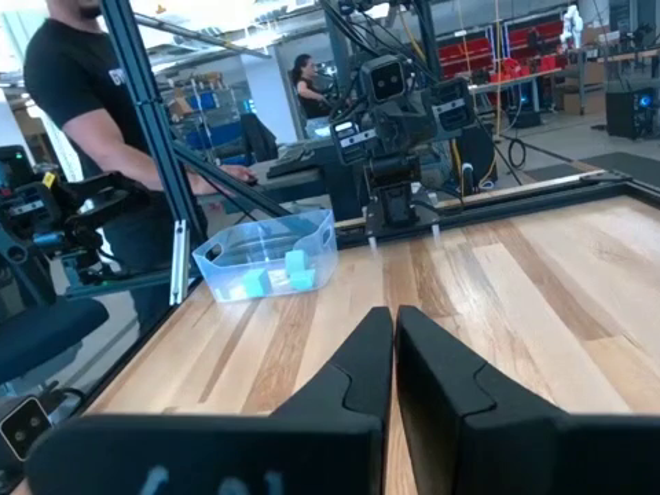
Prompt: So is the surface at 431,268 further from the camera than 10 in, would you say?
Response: Yes.

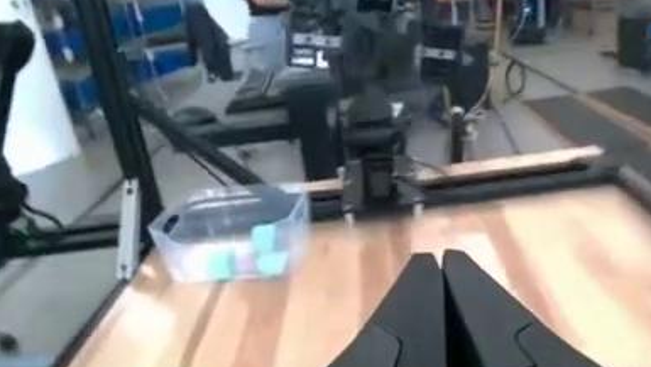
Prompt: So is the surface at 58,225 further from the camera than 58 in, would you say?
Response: No.

